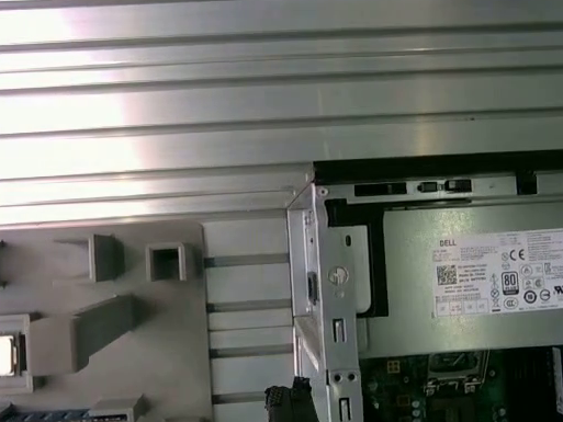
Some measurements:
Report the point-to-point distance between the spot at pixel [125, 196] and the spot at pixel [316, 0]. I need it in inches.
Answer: 9.8 in
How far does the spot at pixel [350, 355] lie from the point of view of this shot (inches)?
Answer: 8.2 in
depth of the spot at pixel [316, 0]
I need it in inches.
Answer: 16.0 in
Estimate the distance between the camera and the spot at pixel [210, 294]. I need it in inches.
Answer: 14.8 in
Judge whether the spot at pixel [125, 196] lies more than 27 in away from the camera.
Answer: no
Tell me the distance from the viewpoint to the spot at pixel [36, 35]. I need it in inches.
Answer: 15.2 in
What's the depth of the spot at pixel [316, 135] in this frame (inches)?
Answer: 15.5 in
